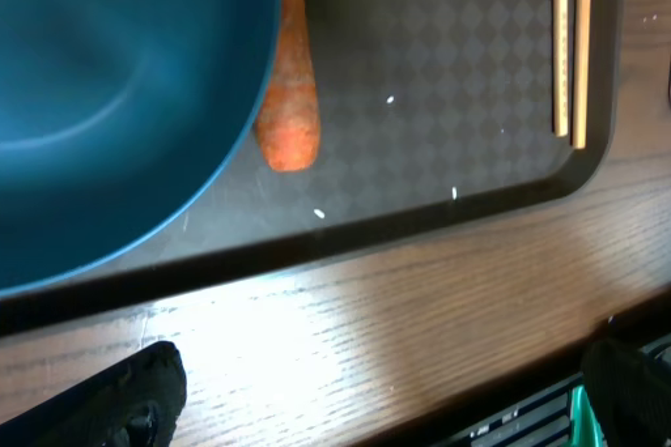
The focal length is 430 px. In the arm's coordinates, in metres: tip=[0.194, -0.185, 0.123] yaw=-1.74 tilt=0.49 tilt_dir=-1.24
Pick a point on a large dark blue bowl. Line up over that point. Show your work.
Large dark blue bowl: pixel (114, 63)
Where the gripper would land: (269, 225)
Gap right in the picture ~ -0.058 m
Gap up in the picture ~ 0.074 m
Picture right, in the arm's axes = (cos(yaw), sin(yaw)) = (cos(-1.74), sin(-1.74)) = (-0.168, -0.986)
Picture up, in the arm's axes = (-sin(yaw), cos(yaw)) = (0.986, -0.168)
Move = gap right * picture right + gap up * picture up = -0.058 * (-0.168, -0.986) + 0.074 * (0.986, -0.168) = (0.083, 0.045) m
New position = tip + move = (0.194, -0.185) + (0.083, 0.045) = (0.277, -0.140) m
Length of the move = sqrt(0.083**2 + 0.045**2) = 0.094 m
Lined up before moving (within 0.02 m)? 0.094 >= 0.02, so no
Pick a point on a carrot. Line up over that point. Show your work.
Carrot: pixel (289, 114)
Where the gripper would land: (269, 225)
Gap right in the picture ~ 0.006 m
Gap up in the picture ~ 0.054 m
Picture right, in the arm's axes = (cos(yaw), sin(yaw)) = (cos(-1.74), sin(-1.74)) = (-0.168, -0.986)
Picture up, in the arm's axes = (-sin(yaw), cos(yaw)) = (0.986, -0.168)
Move = gap right * picture right + gap up * picture up = 0.006 * (-0.168, -0.986) + 0.054 * (0.986, -0.168) = (0.052, -0.015) m
New position = tip + move = (0.194, -0.185) + (0.052, -0.015) = (0.246, -0.200) m
Length of the move = sqrt(0.052**2 + (-0.015)**2) = 0.054 m
Lined up before moving (within 0.02 m)? 0.054 >= 0.02, so no
